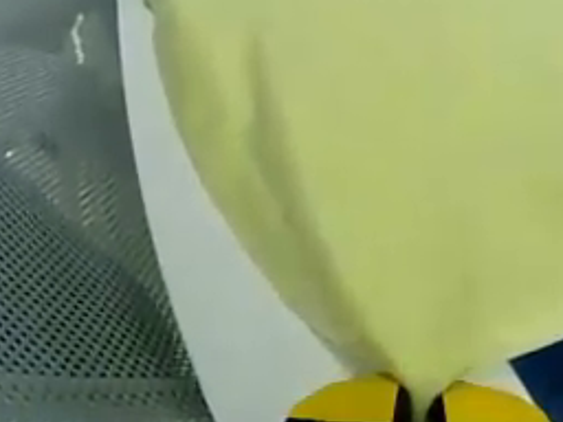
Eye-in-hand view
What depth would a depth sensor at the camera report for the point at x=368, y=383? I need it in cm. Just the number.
10.5

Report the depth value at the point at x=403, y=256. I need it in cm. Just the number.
13.1

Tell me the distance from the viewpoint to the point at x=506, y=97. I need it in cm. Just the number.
14.2

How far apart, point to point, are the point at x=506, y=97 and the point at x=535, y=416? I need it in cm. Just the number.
10.7

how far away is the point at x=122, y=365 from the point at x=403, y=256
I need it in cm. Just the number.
10.4

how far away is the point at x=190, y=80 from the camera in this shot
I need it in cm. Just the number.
20.5

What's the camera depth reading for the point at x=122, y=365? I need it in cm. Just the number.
15.2

